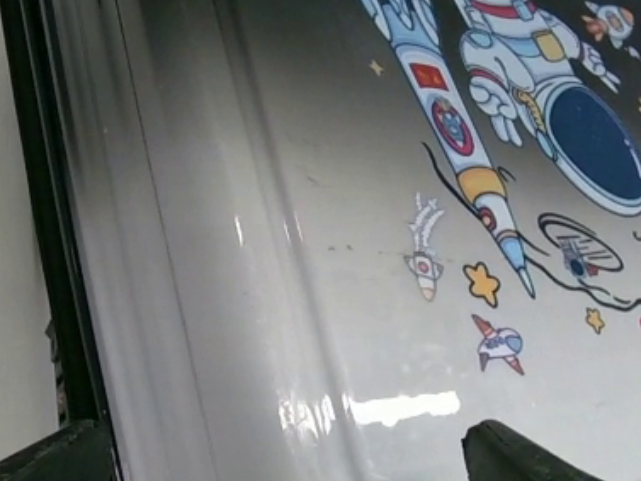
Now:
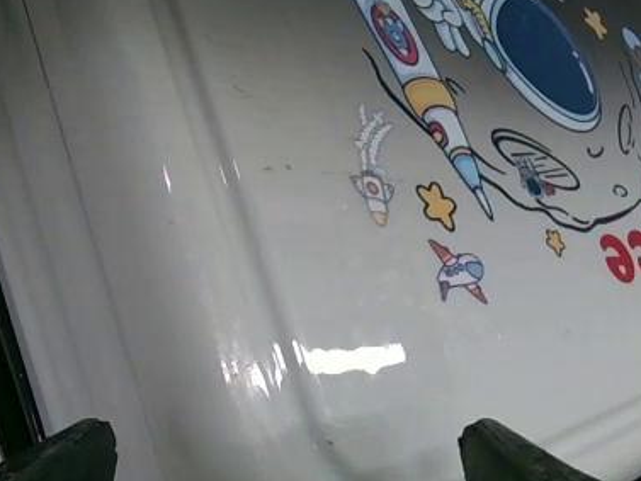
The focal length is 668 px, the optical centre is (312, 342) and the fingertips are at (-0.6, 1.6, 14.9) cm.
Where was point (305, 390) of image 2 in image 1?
[351, 444]
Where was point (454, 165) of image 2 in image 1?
[501, 247]
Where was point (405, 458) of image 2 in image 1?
out of view
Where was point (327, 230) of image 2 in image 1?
[380, 303]
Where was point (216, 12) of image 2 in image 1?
[296, 112]
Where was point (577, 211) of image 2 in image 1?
[618, 291]
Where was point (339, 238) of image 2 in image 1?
[389, 311]
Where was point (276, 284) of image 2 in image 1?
[332, 349]
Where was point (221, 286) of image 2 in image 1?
[285, 348]
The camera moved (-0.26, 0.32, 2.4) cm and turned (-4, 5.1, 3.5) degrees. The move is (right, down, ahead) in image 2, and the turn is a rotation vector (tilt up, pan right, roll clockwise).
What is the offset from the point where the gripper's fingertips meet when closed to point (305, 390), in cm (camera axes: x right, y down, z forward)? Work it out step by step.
Same point in image 1: (351, 444)
Lens distortion: small
With the camera's turn undone = (351, 444) rotated by (4, -5.1, -3.5) degrees = (296, 396)
Disparity in x = 296 - 305 = -9 px, too small to triangulate
Depth ≈ 15.4 cm
Right of the camera = (x - centre x) · depth / focal length = (305 - 312) · 15.4 / 668 = -0.2 cm
Down from the camera = (y - centre y) · depth / focal length = (390 - 342) · 15.4 / 668 = 1.1 cm
From the fingertips = (right, down, depth) - fingertips = (-0.2, 1.1, 15.4) - (-0.6, 1.6, 14.9) = (0.4, -0.5, 0.5) cm
Between the fingers? maybe
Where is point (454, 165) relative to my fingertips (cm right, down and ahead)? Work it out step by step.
Same point in image 1: (501, 247)
Lens distortion: small
With the camera's turn undone = (501, 247) rotated by (4, -5.1, -3.5) degrees = (433, 192)
Disparity in y = 192 - 165 = 27 px
Pixels from centre = 192 - 342 = -150 px
Depth = (focal length · move down - pixels from centre · move ahead) / disparity = (668 · 0.32 - (-150) · 2.4) / 27 = (213.76 - (-360)) / 27 = 573.76 / 27 = 21.3 cm
Right of the camera = (x - centre x) · depth / focal length = (454 - 312) · 21.3 / 668 = 4.5 cm
Down from the camera = (y - centre y) · depth / focal length = (165 - 342) · 21.3 / 668 = -5.6 cm
From the fingertips = (right, down, depth) - fingertips = (4.5, -5.6, 21.3) - (-0.6, 1.6, 14.9) = (5.1, -7.2, 6.4) cm
Between the fingers? no
